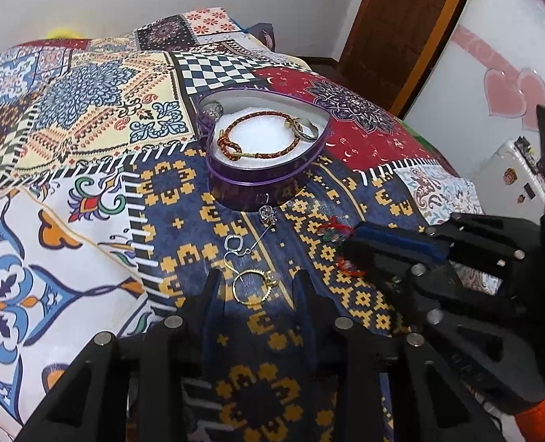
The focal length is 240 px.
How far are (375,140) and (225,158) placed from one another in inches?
5.96

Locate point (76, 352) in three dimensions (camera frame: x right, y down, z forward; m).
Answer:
(-0.077, 0.054, 0.062)

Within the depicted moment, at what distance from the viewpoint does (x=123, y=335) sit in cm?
7.7

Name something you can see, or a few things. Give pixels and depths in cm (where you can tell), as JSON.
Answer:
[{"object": "small silver hoop", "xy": [234, 243]}, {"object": "braided red-orange bracelet", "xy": [256, 115]}, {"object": "patchwork cloth", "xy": [63, 238], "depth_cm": 9.9}, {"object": "purple heart-shaped tin", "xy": [260, 185], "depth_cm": 13.1}, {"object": "wooden door", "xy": [397, 22]}, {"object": "gold ring", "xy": [254, 286]}]

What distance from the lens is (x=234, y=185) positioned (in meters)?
0.13

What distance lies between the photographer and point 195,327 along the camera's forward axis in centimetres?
7.8

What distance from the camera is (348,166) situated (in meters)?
0.18

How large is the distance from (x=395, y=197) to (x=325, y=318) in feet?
0.40

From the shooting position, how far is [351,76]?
5.672ft

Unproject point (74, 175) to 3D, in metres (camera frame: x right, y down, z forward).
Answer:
(-0.142, -0.032, 0.129)

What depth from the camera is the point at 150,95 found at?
192mm

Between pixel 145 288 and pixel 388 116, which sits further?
pixel 388 116

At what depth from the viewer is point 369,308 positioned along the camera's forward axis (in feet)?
0.39

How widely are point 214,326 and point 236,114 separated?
0.15m

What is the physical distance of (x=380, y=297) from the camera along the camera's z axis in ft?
0.41

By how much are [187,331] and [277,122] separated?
14.7 cm

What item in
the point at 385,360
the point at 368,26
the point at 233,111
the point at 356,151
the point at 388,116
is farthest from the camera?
the point at 368,26

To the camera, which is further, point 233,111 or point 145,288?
point 233,111
